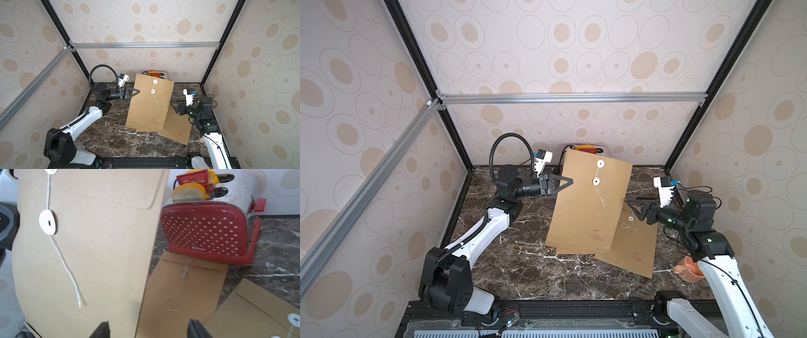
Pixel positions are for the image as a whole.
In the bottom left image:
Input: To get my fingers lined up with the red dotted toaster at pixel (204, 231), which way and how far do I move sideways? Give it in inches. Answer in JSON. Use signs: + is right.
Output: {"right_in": 5.8}
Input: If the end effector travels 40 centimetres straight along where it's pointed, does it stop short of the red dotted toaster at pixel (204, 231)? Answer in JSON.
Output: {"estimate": false}
